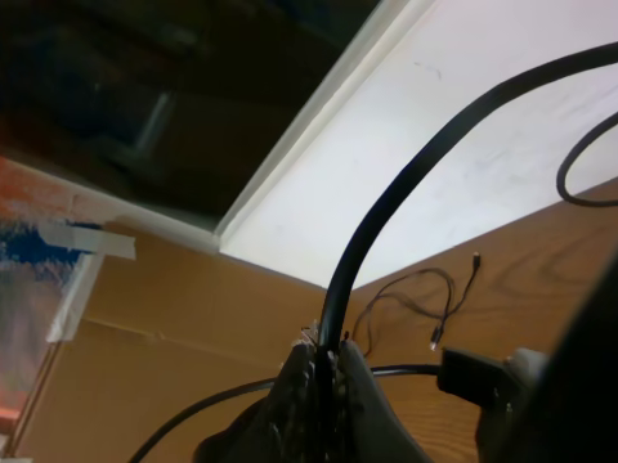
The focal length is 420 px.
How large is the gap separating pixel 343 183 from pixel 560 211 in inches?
12.56

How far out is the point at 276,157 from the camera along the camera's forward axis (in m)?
0.677

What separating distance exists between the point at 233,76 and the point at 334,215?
67.8 cm

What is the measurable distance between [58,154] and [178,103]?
12.66 inches

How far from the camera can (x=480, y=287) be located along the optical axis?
0.676m

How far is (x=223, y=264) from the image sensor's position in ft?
3.301

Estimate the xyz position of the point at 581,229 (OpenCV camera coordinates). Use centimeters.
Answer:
(36.5, -0.3, 54.8)

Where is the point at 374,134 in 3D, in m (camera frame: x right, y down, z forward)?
(0.086, -0.128, 0.548)

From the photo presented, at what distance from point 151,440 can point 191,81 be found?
2.896 feet

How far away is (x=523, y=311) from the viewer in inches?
23.08

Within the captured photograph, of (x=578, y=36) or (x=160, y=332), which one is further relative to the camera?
(x=160, y=332)

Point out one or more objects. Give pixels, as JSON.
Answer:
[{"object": "long black cable", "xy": [376, 216]}]

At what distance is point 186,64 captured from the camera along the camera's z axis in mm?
1157

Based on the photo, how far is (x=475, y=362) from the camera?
0.635 ft

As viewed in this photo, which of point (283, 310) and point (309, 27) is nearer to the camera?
point (283, 310)

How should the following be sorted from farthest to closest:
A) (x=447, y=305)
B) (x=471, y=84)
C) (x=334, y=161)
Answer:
(x=447, y=305) → (x=334, y=161) → (x=471, y=84)

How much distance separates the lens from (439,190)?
0.633 m

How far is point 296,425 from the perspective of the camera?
0.208 ft
